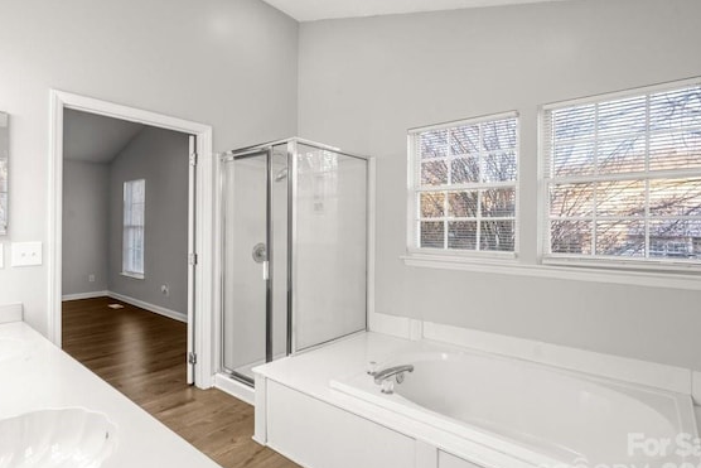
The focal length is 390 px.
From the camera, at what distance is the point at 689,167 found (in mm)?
1970

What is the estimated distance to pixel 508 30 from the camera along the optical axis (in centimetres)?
245

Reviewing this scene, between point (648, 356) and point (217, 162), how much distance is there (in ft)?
9.80

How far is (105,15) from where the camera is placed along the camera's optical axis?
239 centimetres

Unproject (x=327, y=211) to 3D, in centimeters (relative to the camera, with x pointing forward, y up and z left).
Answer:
(283, 16, 17)

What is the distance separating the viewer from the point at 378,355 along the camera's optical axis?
8.36 feet

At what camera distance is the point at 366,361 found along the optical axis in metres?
2.42

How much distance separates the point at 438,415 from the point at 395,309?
4.44 ft

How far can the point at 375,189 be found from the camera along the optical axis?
3.08 meters

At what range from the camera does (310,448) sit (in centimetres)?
204

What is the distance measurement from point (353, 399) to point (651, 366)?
60.5 inches

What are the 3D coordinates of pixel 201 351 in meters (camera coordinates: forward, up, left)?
(2.96, -0.88, 1.12)

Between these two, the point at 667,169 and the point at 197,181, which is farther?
the point at 197,181

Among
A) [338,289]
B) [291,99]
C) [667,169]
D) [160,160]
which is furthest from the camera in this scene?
[160,160]

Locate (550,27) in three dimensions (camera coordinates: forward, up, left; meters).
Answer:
(2.29, 1.20, -1.16)

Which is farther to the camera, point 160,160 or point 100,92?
point 160,160

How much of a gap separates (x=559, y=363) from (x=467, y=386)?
0.54 m

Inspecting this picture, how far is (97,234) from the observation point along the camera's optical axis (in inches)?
236

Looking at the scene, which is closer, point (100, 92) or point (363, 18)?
point (100, 92)

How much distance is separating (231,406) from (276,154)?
1.76m

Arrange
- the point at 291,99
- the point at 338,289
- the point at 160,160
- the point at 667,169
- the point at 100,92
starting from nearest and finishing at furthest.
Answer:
the point at 667,169 < the point at 100,92 < the point at 338,289 < the point at 291,99 < the point at 160,160

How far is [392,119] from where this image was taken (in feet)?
9.81

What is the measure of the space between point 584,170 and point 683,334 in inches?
38.3
